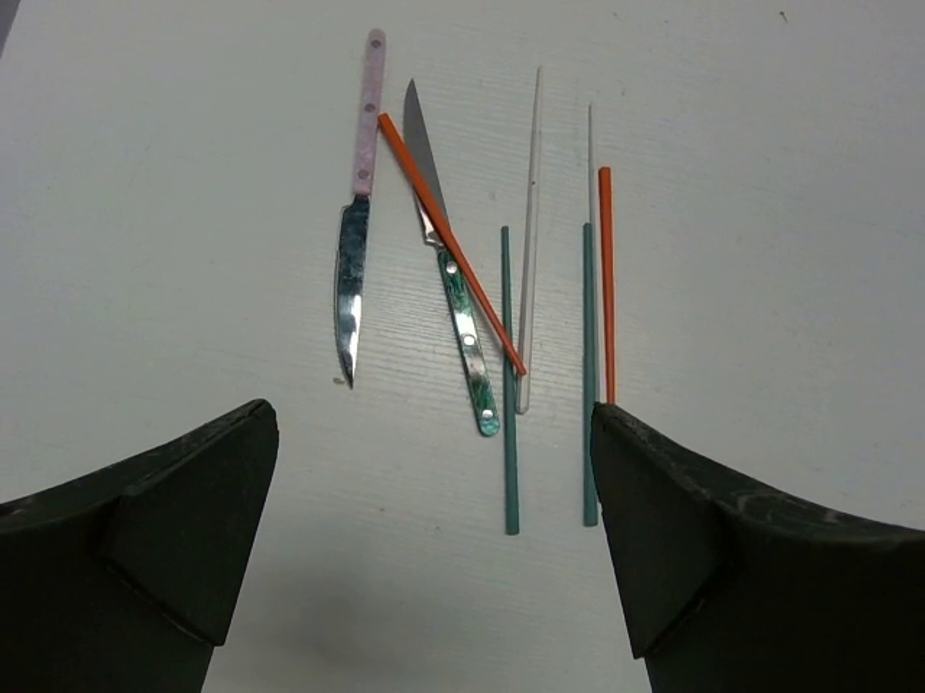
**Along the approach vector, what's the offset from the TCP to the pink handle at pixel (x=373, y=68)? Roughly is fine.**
~30 centimetres

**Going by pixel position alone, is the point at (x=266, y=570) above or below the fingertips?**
below

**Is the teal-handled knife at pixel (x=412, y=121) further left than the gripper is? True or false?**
true

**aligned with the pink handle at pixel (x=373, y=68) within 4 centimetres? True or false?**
false

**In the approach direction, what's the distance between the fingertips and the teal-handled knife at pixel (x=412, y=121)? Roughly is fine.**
~27 centimetres

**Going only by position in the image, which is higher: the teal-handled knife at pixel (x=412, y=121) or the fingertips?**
the teal-handled knife at pixel (x=412, y=121)

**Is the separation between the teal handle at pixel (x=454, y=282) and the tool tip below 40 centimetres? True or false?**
true

